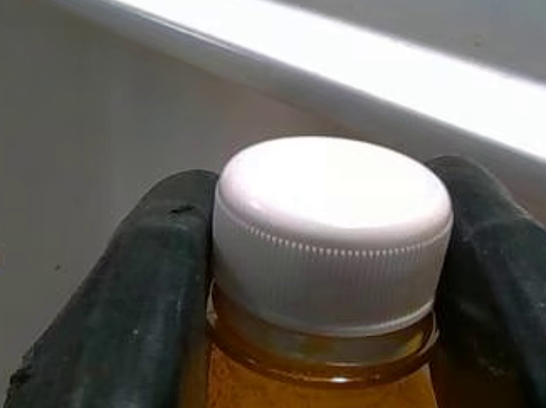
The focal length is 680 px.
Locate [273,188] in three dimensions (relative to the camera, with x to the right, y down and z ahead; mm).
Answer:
(0, -2, 78)

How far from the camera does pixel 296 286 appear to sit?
7.3cm

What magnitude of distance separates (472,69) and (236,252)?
0.320ft

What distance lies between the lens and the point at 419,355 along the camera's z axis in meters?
0.081

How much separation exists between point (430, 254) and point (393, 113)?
70 mm

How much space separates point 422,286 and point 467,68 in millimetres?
92

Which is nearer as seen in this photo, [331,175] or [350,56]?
[331,175]

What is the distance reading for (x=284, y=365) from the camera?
79mm

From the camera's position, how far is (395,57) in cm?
15.9

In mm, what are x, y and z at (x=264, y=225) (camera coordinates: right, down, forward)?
(-1, 2, 73)

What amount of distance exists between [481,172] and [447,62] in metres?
0.067

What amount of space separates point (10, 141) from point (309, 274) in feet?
0.831

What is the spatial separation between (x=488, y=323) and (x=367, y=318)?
0.013m

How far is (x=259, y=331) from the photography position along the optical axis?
0.256 ft

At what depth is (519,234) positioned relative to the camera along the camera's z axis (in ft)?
0.244

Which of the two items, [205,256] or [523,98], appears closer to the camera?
[205,256]

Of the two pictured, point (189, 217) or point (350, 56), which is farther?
point (350, 56)

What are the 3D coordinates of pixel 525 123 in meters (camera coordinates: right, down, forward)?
(0.049, -0.016, 0.132)

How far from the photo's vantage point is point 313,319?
0.245 feet

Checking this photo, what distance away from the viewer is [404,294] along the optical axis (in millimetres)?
75

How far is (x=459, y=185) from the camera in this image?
0.291 feet
